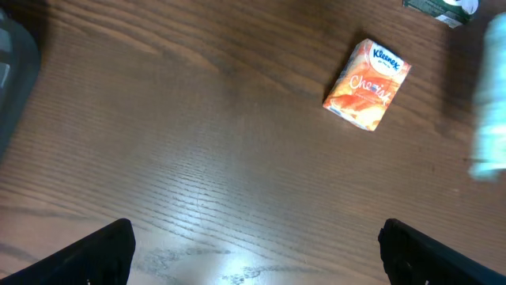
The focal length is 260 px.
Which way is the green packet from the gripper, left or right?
right
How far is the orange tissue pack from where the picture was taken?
24.0cm
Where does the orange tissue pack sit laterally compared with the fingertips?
11.4cm to the right
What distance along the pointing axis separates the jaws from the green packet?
20.9cm
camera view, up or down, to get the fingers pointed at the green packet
up
